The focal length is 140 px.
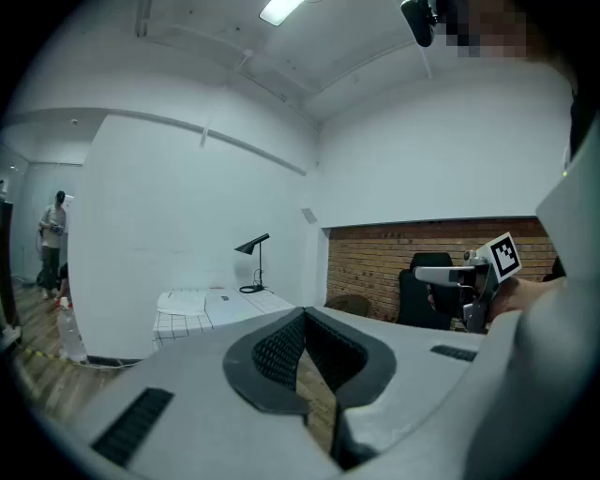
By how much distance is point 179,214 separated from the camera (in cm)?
92.8

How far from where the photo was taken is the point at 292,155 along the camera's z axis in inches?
64.84

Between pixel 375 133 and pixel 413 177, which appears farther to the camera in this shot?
pixel 375 133

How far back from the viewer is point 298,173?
1.796 meters

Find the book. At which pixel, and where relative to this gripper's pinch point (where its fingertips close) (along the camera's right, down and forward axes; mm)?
(183,303), offset (-731, 346, 563)

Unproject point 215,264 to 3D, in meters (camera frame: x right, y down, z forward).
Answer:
(-0.755, 0.233, 1.118)

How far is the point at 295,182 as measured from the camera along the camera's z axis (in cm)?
175.8

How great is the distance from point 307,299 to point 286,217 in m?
1.093

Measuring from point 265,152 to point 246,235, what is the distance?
3.098ft

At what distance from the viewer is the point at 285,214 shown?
1644 mm

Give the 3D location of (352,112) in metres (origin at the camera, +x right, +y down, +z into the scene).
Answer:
(0.745, -1.814, 1.578)

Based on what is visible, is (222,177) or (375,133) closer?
(222,177)

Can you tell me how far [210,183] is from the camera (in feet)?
3.576

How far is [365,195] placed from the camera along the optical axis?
1.420 meters

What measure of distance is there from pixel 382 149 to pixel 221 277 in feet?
6.875

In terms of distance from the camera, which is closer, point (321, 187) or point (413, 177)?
point (413, 177)

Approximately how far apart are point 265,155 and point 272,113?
0.631m

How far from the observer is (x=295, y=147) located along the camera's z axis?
168.4 centimetres
